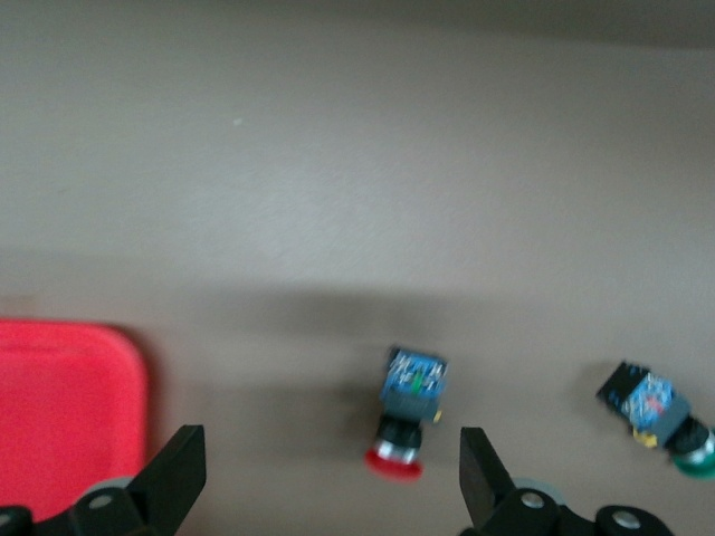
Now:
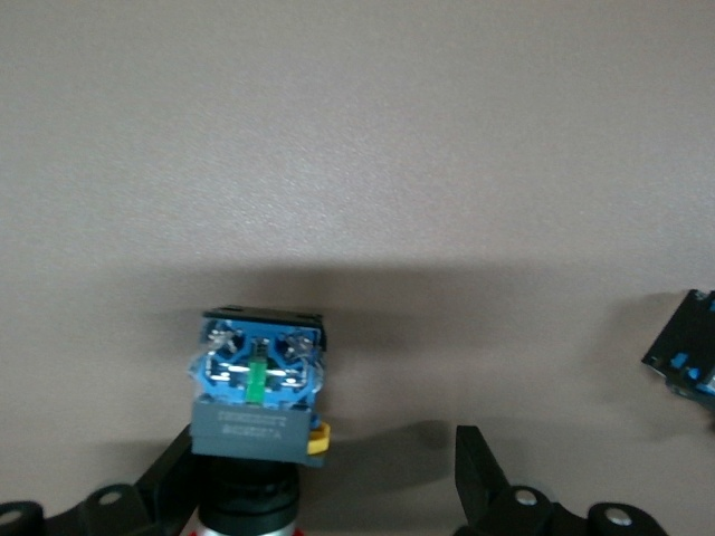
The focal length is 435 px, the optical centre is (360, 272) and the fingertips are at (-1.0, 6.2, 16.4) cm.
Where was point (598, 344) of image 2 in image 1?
[574, 384]
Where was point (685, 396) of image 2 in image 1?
[615, 415]
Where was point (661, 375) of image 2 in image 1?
[604, 403]
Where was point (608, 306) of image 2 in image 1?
[581, 365]
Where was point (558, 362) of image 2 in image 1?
[553, 391]
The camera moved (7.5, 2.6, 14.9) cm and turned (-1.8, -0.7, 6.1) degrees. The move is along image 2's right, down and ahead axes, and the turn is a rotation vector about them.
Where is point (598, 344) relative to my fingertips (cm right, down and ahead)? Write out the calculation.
Same point in image 1: (574, 384)
Lens distortion: small
Without the rotation = (574, 384) rotated by (1.8, 0.7, -6.1) degrees = (589, 347)
Shift in x = 589 − 598 = -9 px, too small to triangulate
Depth by eye ≈ 14.9 cm
Right of the camera = (x − centre x) × depth ÷ focal length = (598 − 360) × 14.9 ÷ 435 = 8.2 cm
Down from the camera = (y − centre y) × depth ÷ focal length = (344 − 272) × 14.9 ÷ 435 = 2.5 cm
Offset = (right, down, depth) − fingertips = (8.2, 2.5, 14.9) − (-1.0, 6.2, 16.4) = (9.2, -3.7, -1.5) cm
Would closing now pinch that exact spot? no
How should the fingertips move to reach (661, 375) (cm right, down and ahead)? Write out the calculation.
Same point in image 1: (604, 403)
Lens distortion: small
Without the rotation = (604, 403) rotated by (1.8, 0.7, -6.1) degrees = (621, 362)
Shift in x = 621 − 661 = -40 px
Pixels from centre = 621 − 360 = 261 px
Depth = (focal length × move right − pixels from centre × move ahead) ÷ shift = (435 × 7.5 − 261 × 14.9) ÷ (-40) = (3262.5 − 3888.9) ÷ (-40) = -626.4 ÷ (-40) = 15.7 cm
Right of the camera ≈ 11.0 cm
Down from the camera ≈ 3.8 cm
Offset = (right, down, depth) − fingertips = (11.0, 3.8, 15.7) − (-1.0, 6.2, 16.4) = (12.0, -2.4, -0.7) cm
Would closing now pinch that exact spot? no
